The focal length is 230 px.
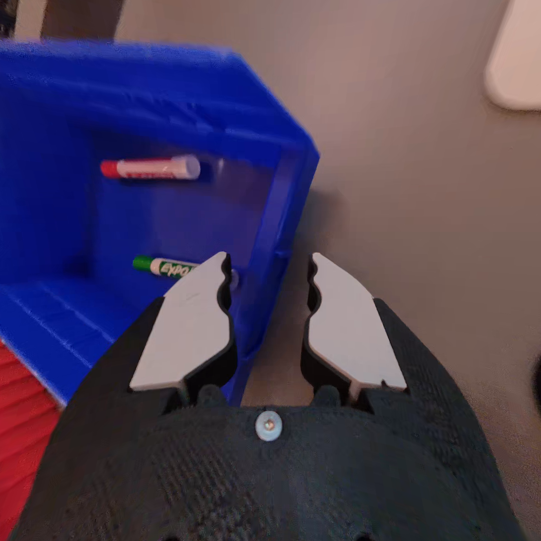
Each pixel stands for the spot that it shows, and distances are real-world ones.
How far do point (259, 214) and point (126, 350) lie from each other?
0.141 m

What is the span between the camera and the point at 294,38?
0.528 feet

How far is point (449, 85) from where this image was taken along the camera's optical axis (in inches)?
5.07

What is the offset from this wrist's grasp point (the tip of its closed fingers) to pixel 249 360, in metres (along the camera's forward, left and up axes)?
(0.014, 0.014, -0.071)

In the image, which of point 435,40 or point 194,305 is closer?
point 194,305

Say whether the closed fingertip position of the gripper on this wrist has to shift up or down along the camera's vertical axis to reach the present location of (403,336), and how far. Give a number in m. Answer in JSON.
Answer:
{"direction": "down", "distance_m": 0.031}

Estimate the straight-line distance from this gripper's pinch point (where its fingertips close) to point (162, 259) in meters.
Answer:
0.132

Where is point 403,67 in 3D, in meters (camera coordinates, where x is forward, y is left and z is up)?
(0.137, -0.080, 0.122)

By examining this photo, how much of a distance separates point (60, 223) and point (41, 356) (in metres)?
0.160

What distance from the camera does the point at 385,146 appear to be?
14.6 centimetres

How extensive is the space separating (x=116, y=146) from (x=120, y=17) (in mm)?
121

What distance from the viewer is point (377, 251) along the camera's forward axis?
15.5cm

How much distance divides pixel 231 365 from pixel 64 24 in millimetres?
427

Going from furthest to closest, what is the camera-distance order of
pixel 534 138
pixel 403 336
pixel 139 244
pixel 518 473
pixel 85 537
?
1. pixel 139 244
2. pixel 518 473
3. pixel 534 138
4. pixel 403 336
5. pixel 85 537

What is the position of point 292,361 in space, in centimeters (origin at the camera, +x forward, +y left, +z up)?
(19.4, -1.9, -7.8)

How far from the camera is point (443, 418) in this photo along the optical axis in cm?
5.5

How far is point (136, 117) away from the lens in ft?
0.554

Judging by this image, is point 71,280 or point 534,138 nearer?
point 534,138

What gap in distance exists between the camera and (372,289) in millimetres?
160

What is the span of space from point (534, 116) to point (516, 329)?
114 mm

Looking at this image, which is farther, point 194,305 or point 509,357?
point 509,357

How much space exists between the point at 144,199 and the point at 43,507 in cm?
24.7

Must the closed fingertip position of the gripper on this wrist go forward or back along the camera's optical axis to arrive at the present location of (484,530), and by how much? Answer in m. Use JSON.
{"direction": "back", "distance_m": 0.107}

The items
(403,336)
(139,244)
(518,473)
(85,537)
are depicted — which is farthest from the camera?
(139,244)

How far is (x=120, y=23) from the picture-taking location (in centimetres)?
22.6

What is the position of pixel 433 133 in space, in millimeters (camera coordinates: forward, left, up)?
(135, -97, 81)

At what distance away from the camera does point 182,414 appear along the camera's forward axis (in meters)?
0.052
